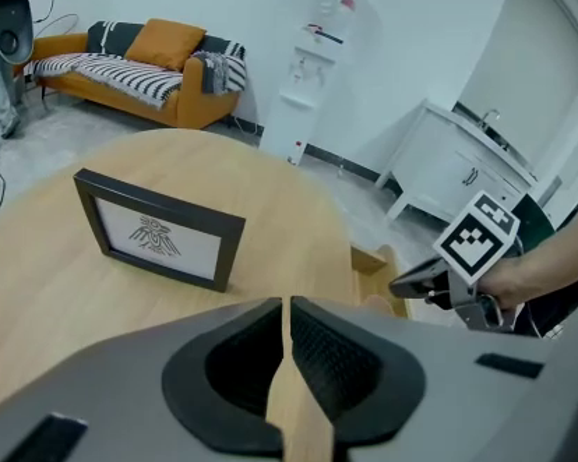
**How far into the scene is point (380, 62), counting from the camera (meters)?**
1.123 m

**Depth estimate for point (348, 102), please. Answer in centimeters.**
135.9 cm

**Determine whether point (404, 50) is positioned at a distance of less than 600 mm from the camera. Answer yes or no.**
No

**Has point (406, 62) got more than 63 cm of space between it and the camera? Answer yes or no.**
Yes

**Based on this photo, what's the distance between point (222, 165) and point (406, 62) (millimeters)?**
1589 mm

